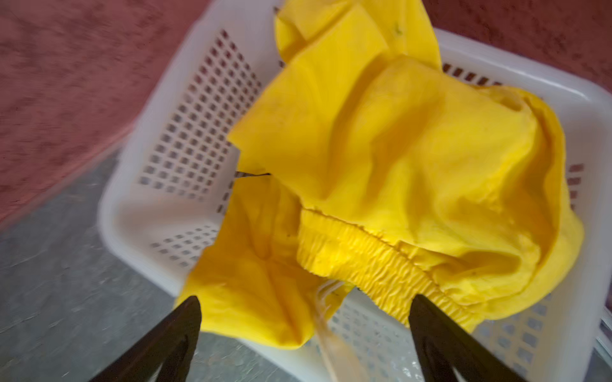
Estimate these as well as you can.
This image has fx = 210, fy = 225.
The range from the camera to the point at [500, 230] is twelve centimetres.
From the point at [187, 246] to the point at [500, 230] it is twenty-three centimetres.
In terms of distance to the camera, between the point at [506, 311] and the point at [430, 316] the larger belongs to the point at [506, 311].
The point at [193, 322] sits nine centimetres from the camera.
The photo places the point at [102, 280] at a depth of twenty-eight centimetres.
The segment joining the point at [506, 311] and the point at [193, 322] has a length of seventeen centimetres.
